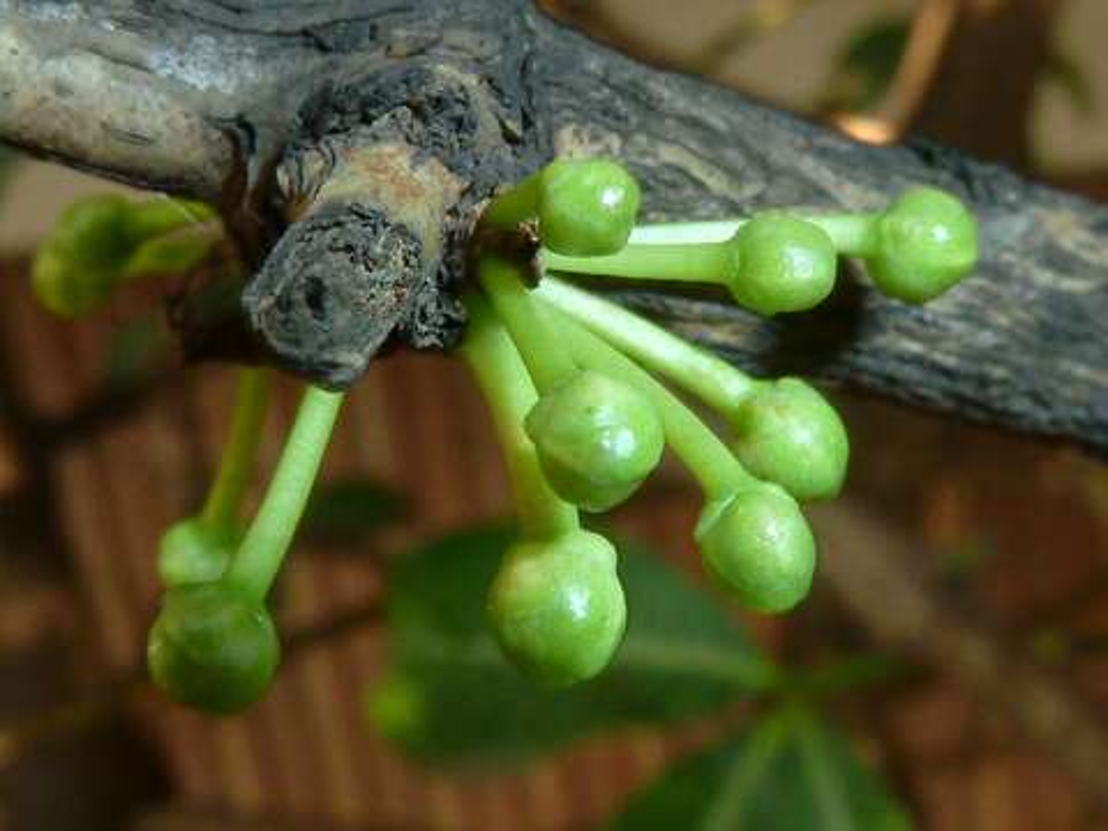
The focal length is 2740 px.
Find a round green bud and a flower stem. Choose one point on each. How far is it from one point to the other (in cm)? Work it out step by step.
Round green bud: at (559, 608), depth: about 10.4 cm
Flower stem: at (723, 229), depth: about 11.3 cm
Difference across the image: about 1.7 cm
Depth difference = 11.3 - 10.4 = 0.9 cm
Straight-line distance = sqrt(difference across the image^2 + depth difference^2) = sqrt(1.7^2 + 0.9^2) = 1.9 cm
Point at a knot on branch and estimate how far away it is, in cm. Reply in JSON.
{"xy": [382, 215], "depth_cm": 9.8}
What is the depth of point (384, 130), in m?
0.104
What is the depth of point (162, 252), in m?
0.122
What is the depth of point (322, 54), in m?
0.110
